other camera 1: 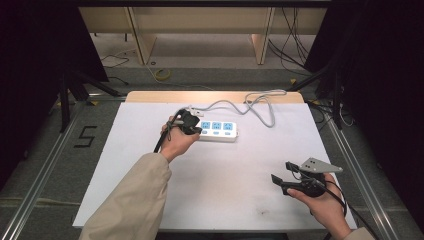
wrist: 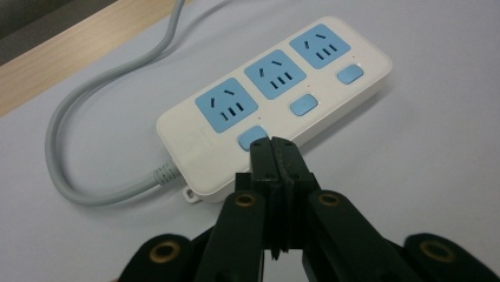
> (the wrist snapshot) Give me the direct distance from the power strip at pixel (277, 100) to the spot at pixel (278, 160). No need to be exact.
It's about 3 in.
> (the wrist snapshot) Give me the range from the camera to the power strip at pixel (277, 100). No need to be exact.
Looks like 7 in.
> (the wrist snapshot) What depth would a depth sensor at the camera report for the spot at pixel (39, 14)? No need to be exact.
52 in, roughly.
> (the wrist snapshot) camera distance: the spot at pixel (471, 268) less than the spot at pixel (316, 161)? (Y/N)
Y
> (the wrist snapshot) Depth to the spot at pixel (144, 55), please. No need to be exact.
The spot at pixel (144, 55) sits about 9 in away.
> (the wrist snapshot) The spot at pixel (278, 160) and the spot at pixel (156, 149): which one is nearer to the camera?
The spot at pixel (278, 160) is in front.
